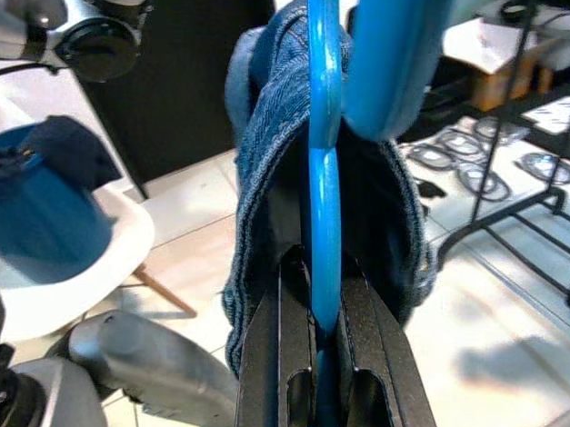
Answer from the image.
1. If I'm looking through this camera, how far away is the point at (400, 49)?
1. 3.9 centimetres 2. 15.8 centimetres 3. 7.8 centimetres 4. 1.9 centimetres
3.
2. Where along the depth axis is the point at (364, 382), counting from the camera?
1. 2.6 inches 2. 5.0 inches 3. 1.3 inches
1.
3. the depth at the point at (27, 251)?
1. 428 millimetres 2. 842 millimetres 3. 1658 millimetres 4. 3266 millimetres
2.
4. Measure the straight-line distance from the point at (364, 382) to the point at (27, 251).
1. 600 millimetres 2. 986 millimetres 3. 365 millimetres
2.
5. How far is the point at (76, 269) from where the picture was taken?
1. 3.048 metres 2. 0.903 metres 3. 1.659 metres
2.
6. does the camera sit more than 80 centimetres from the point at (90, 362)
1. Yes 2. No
2.
